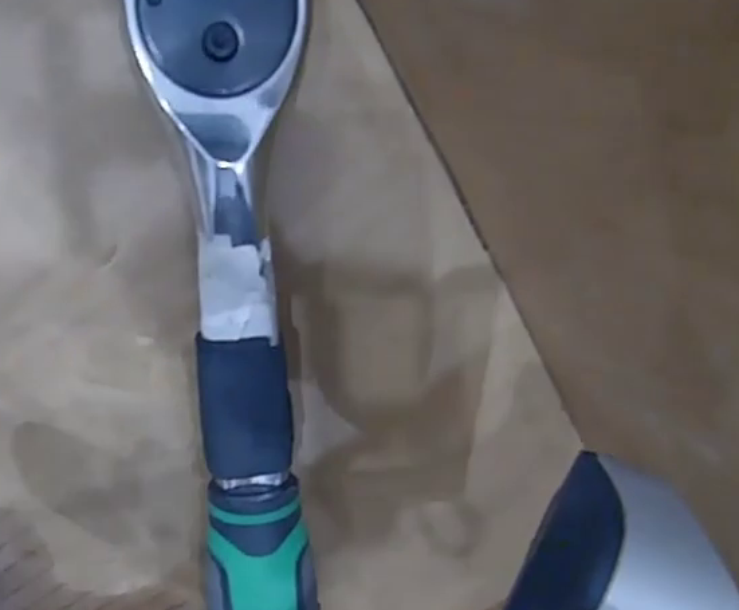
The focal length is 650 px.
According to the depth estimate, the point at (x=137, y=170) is 13.3 cm from the camera.
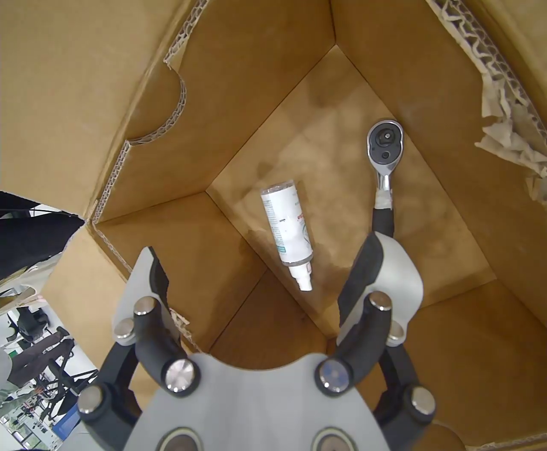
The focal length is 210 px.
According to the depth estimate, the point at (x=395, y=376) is 7.1 cm from the camera.
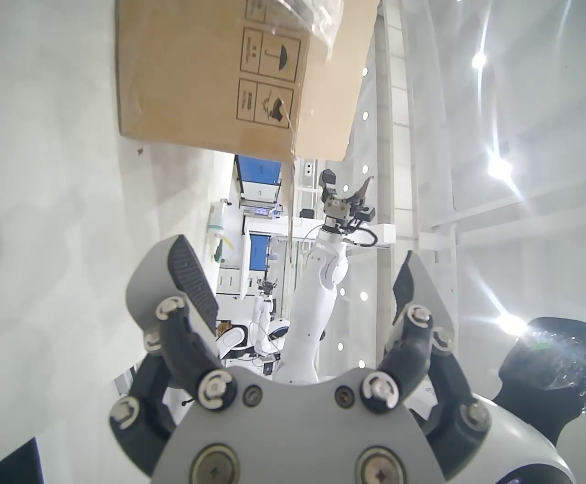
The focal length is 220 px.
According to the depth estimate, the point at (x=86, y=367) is 17.6 cm from the camera.
